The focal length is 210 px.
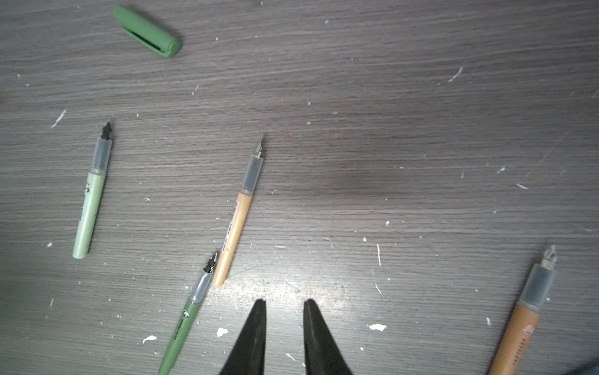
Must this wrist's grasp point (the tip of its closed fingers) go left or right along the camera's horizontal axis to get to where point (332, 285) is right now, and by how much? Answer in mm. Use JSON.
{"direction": "right", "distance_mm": 39}

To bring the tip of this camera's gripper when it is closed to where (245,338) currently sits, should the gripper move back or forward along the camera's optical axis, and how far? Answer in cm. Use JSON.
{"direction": "back", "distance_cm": 2.5}

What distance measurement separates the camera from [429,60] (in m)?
0.154

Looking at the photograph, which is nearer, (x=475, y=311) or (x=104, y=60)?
(x=475, y=311)

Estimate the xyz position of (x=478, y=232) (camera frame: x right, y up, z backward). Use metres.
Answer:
(0.145, -0.030, -0.158)

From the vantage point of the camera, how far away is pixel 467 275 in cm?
16.1

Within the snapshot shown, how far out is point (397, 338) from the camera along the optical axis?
17.1 cm

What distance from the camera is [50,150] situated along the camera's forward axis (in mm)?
203

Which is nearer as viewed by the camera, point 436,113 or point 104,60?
point 436,113

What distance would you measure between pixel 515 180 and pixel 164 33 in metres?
0.289

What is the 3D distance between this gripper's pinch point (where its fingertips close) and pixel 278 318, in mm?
106

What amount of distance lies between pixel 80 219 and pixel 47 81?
12.7 cm

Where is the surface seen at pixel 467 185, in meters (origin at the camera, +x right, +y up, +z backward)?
(0.136, 0.003, -0.156)

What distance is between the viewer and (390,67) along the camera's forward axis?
15.8 centimetres

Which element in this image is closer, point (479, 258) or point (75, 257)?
point (479, 258)

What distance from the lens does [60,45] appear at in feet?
0.632

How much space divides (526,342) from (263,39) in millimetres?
287

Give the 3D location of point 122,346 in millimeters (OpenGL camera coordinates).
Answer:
(-163, -146, -208)

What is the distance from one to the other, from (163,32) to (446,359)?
0.337m

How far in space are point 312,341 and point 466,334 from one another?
174 mm

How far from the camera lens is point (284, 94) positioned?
0.170 meters

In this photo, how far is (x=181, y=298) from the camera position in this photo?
7.72 inches

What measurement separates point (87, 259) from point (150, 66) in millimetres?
184

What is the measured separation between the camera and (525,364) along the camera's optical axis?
6.27 inches

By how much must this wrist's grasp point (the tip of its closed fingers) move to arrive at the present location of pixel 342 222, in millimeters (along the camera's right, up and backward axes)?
(47, 25, -76)
